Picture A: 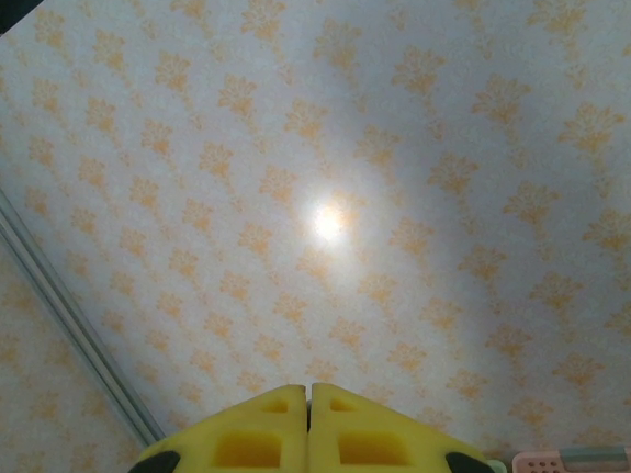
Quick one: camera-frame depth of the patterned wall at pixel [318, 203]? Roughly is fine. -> The estimated depth of the patterned wall at pixel [318, 203] from the camera is 23 inches.
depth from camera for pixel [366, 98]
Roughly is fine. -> In camera coordinates, pixel [366, 98] has a depth of 20 inches.
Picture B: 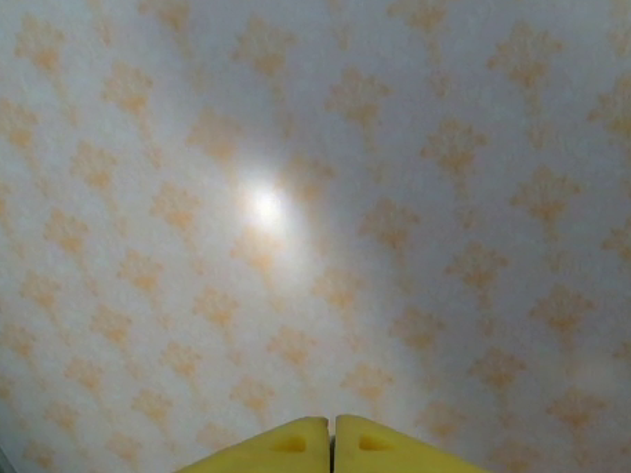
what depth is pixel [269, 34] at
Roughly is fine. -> Pixel [269, 34] appears at a camera distance of 19 inches.
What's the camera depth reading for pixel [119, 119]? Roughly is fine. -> The camera is separated from pixel [119, 119] by 21 inches.
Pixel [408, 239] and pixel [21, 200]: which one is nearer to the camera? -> Looking at pixel [408, 239] and pixel [21, 200], the camera sits closer to pixel [408, 239].
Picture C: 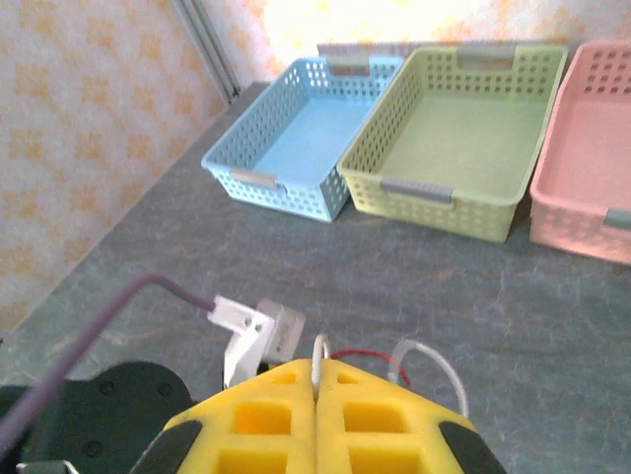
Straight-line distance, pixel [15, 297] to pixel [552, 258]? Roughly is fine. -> As the crow flies, pixel [15, 297] to pixel [552, 258] is 31 inches.
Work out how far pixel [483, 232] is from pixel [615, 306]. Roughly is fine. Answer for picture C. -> Between pixel [483, 232] and pixel [615, 306], the distance is 5 inches.
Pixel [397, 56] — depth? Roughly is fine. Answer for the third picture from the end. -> The camera is separated from pixel [397, 56] by 19 inches.
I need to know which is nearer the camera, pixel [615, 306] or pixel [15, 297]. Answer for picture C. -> Comparing how far pixel [615, 306] and pixel [15, 297] are from the camera, the nearer is pixel [615, 306].
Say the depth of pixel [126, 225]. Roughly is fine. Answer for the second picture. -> Measured from the camera, pixel [126, 225] is 23 inches away.
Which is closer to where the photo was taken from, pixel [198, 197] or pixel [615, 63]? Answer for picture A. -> Of pixel [615, 63] and pixel [198, 197], the one nearer the lens is pixel [615, 63].
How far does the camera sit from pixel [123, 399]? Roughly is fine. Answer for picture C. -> As far as I can tell, pixel [123, 399] is 7 inches from the camera.
